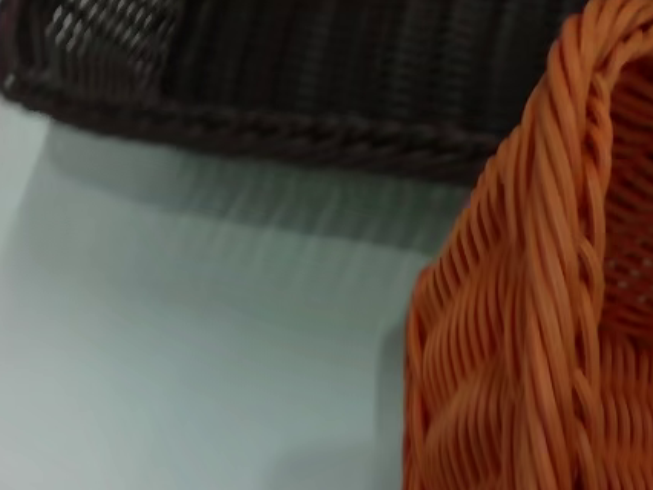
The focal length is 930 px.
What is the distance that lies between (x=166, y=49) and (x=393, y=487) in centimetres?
26.6

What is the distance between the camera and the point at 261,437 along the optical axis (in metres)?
0.40

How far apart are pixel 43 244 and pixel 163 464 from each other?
0.14 metres

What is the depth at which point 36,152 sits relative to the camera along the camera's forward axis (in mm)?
513

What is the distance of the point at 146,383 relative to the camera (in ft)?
1.40

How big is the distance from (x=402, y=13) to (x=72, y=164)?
19.0 centimetres

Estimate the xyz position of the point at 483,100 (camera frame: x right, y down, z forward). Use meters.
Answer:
(0.070, -0.065, 0.430)

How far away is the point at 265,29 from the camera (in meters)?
0.49

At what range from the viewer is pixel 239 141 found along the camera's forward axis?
1.218 feet

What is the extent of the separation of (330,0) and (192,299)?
17.0 centimetres

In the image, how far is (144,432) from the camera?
0.42 meters

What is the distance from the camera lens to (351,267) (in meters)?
0.42

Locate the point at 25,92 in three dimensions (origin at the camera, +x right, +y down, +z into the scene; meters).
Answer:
(-0.132, -0.067, 0.408)

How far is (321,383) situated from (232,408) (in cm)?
4.2

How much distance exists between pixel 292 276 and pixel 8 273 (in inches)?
6.34

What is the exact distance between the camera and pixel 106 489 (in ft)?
1.34

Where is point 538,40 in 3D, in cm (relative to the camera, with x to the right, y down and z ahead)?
(9.5, -9.2, 43.4)

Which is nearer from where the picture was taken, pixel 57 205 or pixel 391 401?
pixel 391 401

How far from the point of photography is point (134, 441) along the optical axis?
1.363ft
